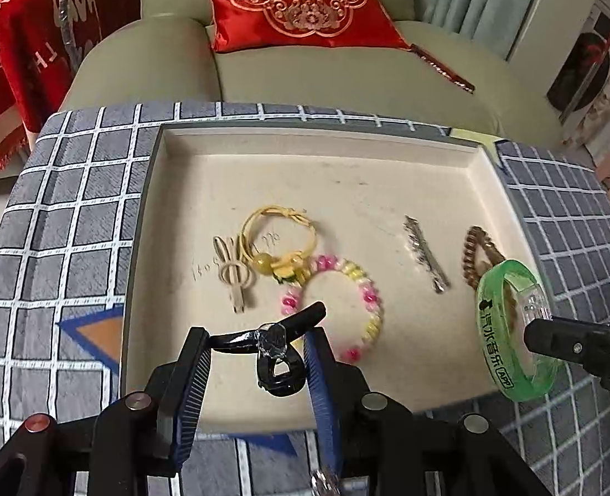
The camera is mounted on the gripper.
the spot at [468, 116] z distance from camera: 523 millimetres
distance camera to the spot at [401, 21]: 791 millimetres
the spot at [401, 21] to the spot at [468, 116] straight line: 487 millimetres
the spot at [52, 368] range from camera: 160 millimetres
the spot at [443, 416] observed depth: 190 millimetres
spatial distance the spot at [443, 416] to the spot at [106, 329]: 222 millimetres
